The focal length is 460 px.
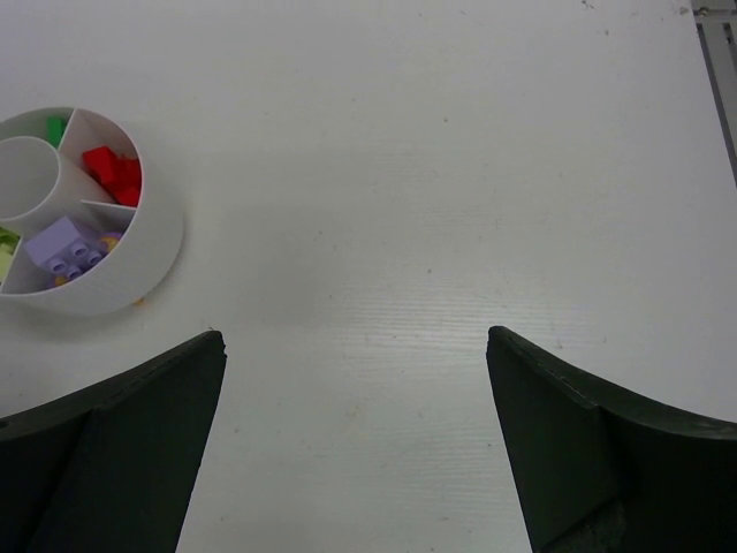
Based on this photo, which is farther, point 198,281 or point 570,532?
point 198,281

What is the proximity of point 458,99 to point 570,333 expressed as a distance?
24.6cm

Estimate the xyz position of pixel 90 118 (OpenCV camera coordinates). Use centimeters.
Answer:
(-21.1, -12.1, 33.8)

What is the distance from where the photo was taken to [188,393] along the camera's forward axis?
118mm

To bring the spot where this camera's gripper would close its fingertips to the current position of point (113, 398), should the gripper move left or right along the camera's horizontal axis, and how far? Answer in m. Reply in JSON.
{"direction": "left", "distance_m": 0.046}

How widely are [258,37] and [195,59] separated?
6.9 centimetres

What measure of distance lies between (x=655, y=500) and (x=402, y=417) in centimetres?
31.1

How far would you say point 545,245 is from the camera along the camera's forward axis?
1.315 ft

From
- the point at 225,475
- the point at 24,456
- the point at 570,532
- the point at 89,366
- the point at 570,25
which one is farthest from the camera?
the point at 570,25

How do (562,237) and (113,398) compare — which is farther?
(562,237)

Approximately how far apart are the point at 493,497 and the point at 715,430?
31.6 centimetres

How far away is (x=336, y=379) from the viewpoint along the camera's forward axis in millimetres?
370

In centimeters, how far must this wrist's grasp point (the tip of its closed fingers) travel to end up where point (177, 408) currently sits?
5.8

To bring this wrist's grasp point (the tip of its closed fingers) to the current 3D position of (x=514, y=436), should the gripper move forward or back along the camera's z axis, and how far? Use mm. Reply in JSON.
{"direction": "back", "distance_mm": 28}

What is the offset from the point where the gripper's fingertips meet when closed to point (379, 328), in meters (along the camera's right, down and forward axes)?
(0.012, 0.022, 0.232)

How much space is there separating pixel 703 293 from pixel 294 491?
0.377m

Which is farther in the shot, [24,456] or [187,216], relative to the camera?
[187,216]

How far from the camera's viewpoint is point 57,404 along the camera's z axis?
0.287 feet

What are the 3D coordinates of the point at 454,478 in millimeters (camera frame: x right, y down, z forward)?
(64, 152, 347)

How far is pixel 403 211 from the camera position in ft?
1.351

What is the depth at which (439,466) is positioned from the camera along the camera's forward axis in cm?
35.0

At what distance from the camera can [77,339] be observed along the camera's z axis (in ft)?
1.257

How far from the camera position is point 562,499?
9.1 centimetres

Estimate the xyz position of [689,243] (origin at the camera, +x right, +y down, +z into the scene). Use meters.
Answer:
(0.283, -0.032, 0.400)

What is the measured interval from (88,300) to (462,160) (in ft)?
1.093

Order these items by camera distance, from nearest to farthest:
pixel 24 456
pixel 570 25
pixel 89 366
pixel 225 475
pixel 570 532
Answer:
pixel 24 456, pixel 570 532, pixel 225 475, pixel 89 366, pixel 570 25

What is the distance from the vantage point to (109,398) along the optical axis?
0.292 feet
